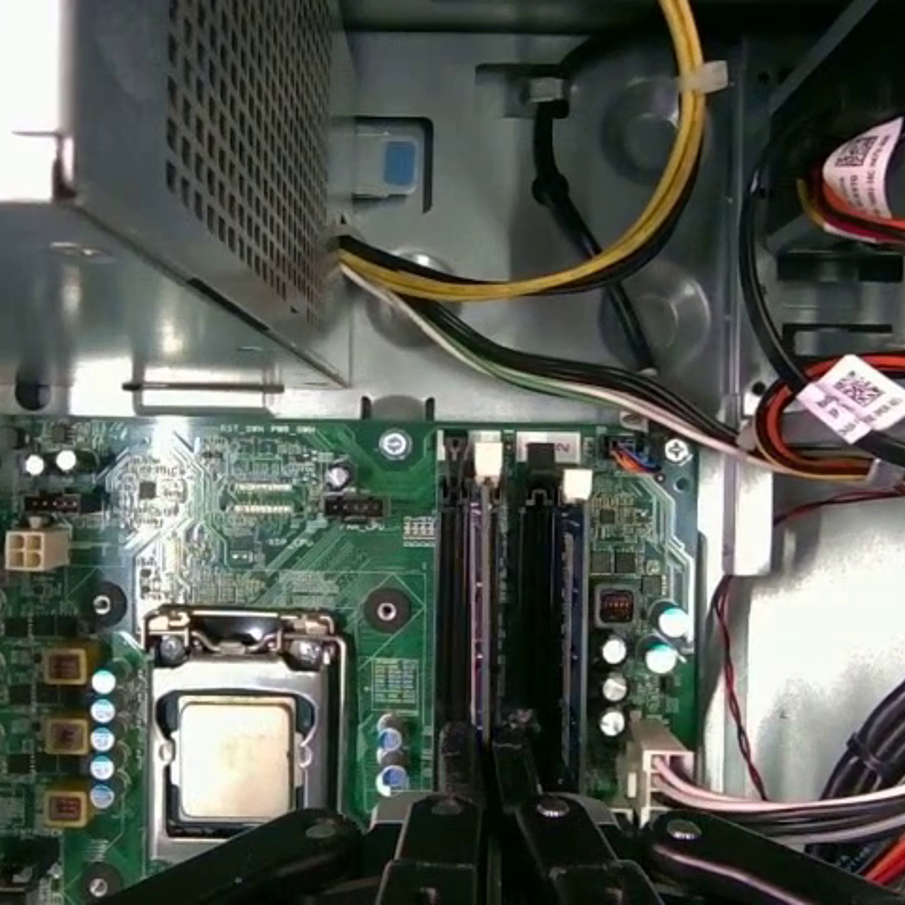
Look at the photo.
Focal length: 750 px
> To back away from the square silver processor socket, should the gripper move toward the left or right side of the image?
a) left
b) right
b) right
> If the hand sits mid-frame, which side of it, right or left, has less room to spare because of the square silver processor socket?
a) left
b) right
a) left
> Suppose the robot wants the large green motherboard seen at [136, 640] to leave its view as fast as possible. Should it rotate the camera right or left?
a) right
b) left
a) right
